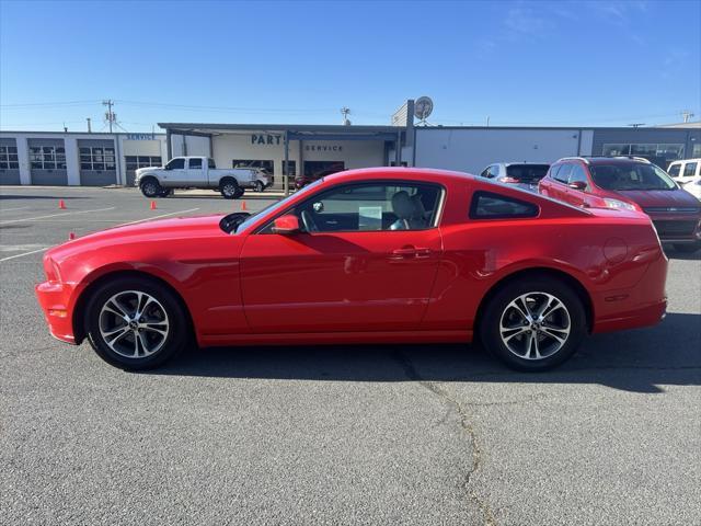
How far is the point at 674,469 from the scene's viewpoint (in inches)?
104

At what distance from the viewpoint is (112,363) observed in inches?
150

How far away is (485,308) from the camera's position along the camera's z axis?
381 centimetres

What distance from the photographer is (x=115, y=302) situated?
12.3ft

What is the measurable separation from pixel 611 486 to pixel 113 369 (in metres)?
3.44

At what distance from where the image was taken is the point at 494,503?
2.36 metres

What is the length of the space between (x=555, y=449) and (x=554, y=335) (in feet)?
3.89

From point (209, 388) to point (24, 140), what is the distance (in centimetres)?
4953

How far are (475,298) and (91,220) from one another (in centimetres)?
1396

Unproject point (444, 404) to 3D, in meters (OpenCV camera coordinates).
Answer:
(0.63, 0.95, 3.33)

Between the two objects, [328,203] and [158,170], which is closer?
[328,203]

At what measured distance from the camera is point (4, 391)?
348 centimetres

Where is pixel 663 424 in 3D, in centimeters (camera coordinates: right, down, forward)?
(194, 100, 309)

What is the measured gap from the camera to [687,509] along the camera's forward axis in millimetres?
2316

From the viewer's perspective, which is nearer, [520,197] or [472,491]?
[472,491]

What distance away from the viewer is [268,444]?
2857mm

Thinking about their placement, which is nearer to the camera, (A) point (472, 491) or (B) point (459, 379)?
(A) point (472, 491)

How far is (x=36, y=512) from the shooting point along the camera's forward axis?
2279 mm

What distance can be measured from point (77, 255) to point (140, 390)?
1.14m

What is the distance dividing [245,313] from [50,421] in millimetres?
1380

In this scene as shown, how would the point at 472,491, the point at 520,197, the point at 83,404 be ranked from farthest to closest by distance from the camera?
the point at 520,197, the point at 83,404, the point at 472,491

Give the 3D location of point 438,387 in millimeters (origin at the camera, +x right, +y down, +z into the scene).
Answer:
(637, 897, 3594)

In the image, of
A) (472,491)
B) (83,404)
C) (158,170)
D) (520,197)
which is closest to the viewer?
(472,491)
